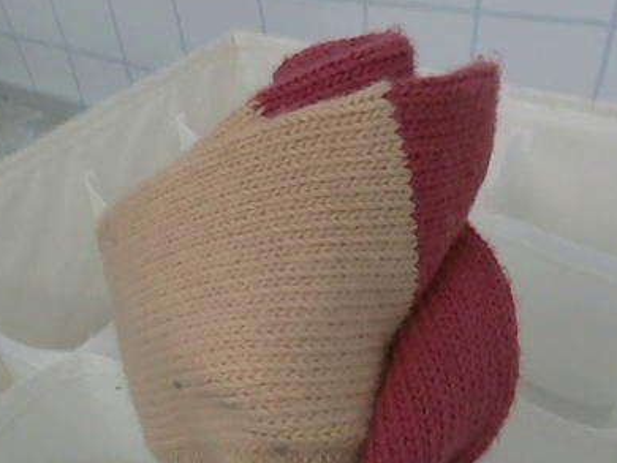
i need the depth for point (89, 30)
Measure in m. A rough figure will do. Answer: 0.51 m.
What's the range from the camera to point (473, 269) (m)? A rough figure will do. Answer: 0.08 m.
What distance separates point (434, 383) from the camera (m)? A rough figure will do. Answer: 0.08 m.
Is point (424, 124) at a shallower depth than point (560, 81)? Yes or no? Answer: Yes.
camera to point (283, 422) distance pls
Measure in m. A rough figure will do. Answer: 0.07 m.
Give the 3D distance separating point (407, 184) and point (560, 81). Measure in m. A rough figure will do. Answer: 0.28 m.
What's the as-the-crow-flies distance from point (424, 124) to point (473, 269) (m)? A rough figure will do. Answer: 0.02 m.
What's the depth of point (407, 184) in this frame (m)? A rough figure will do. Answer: 0.08 m.
